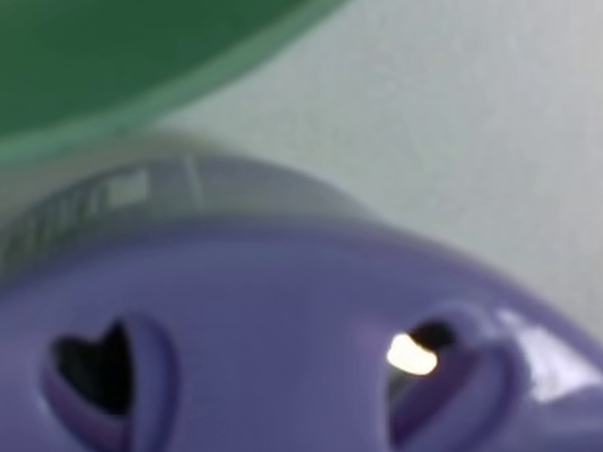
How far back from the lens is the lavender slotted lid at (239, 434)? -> 0.073 m
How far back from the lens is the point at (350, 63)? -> 0.123 m
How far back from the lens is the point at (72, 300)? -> 0.070 m
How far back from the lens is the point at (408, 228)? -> 0.131 m
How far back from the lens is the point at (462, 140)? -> 0.128 m
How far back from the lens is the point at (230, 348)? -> 0.072 m
